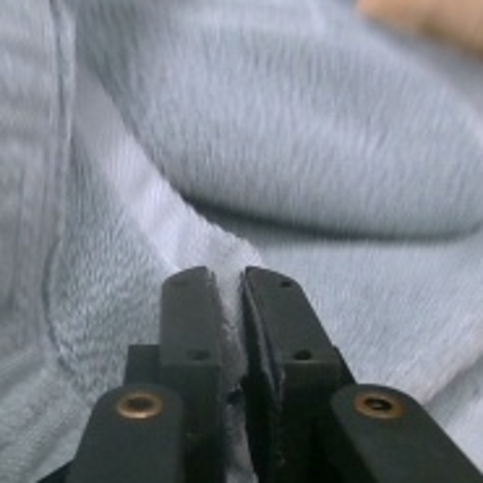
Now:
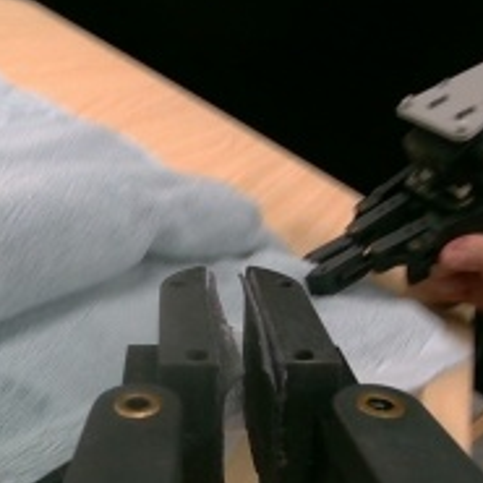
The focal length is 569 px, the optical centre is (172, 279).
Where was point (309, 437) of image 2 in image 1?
on the gripper
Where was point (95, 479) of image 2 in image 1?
on the gripper
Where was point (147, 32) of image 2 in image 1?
out of view
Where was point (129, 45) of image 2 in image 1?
out of view
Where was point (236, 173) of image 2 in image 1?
out of view
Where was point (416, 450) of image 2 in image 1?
on the gripper
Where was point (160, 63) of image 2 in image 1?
out of view
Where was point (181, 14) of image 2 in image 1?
out of view
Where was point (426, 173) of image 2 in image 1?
out of view
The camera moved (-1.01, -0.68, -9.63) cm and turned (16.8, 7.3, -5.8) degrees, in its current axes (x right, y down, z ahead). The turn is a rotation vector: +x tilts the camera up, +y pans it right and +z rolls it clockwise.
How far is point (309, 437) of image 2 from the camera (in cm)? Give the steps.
Same point in image 1: it moves with the camera, so can't triangulate
Depth ≈ 7.8 cm
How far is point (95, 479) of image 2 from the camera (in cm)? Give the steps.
Same point in image 1: it moves with the camera, so can't triangulate
Depth ≈ 5.8 cm
